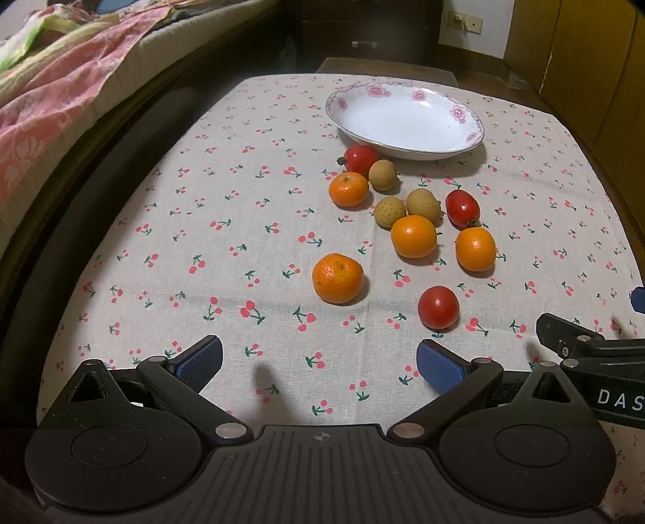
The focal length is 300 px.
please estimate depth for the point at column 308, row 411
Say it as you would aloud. one hundred seventy millimetres
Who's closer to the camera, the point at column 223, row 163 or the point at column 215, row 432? the point at column 215, row 432
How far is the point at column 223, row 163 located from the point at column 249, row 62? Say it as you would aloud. five hundred eight millimetres
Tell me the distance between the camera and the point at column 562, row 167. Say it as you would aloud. two hundred ninety-six millimetres
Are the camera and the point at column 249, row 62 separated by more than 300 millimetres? yes
